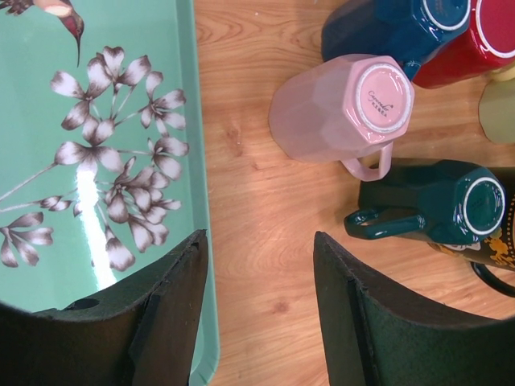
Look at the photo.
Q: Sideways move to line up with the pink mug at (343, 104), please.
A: 0.054 metres to the right
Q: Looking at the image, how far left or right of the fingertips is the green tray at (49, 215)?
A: 0.163 metres to the left
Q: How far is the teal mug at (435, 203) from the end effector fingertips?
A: 0.189 metres
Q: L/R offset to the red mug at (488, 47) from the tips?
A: 0.199 metres to the right
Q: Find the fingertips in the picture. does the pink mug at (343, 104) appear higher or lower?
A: higher
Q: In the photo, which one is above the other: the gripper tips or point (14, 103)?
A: point (14, 103)
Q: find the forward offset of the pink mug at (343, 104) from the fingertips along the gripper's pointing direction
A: 0.113 metres
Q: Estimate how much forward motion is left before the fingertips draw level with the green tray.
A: 0.074 metres
